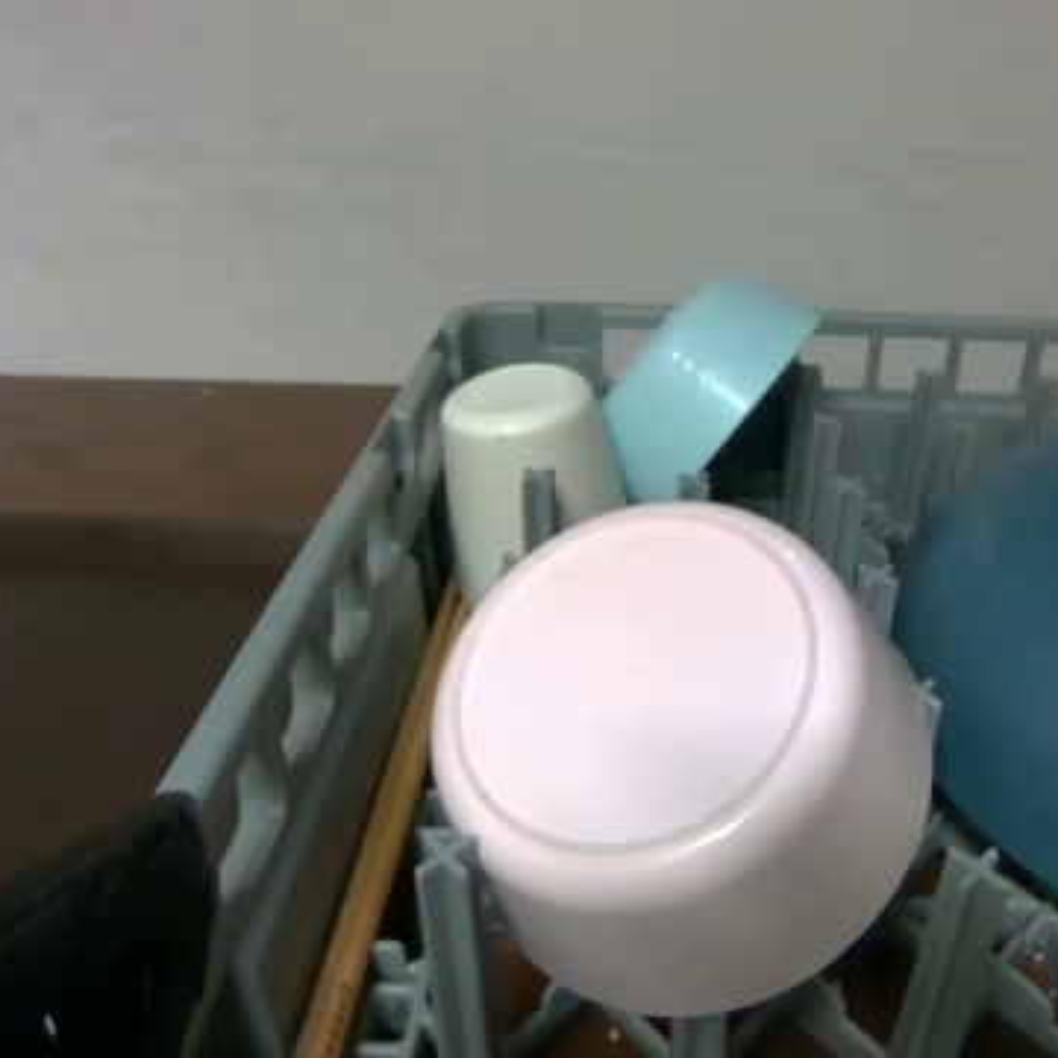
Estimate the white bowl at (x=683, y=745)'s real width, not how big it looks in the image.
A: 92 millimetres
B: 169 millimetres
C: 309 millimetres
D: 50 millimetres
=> A: 92 millimetres
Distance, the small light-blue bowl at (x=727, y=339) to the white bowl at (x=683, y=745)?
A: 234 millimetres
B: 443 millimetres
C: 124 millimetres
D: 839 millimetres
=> A: 234 millimetres
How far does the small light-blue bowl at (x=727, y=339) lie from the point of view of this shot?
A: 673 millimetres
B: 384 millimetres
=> B: 384 millimetres
